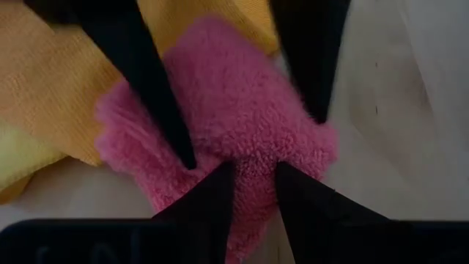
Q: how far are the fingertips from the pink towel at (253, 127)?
0.023 meters from the fingertips.
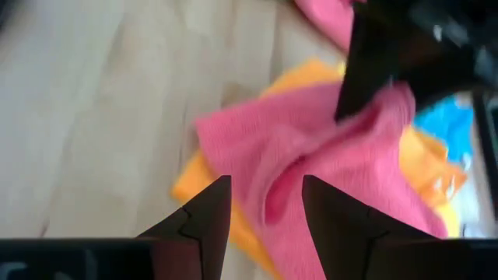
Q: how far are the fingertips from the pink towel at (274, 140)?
0.084 meters from the fingertips.
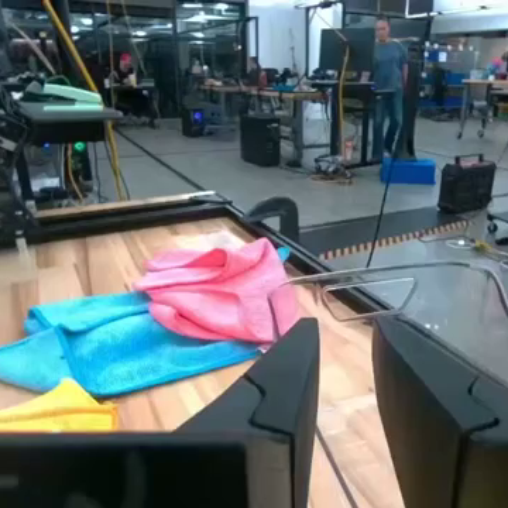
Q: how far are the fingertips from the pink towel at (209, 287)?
0.383 meters from the fingertips.
